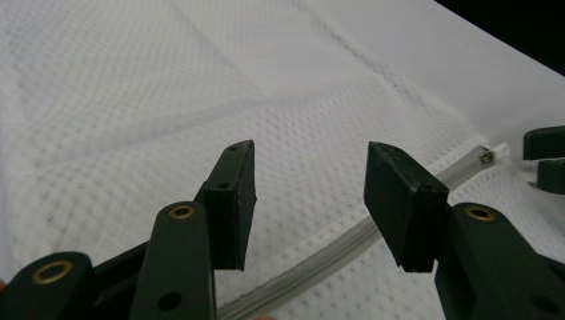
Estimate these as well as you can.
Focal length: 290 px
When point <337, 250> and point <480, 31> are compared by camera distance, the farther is point <480, 31>.
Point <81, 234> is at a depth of 5.4 inches.
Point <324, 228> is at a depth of 6.5 inches.
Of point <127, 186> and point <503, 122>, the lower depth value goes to point <127, 186>.
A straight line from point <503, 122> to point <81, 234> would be 13.7 inches long.
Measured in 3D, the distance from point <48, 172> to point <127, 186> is 1.6 inches.
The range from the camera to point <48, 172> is 6.1 inches.
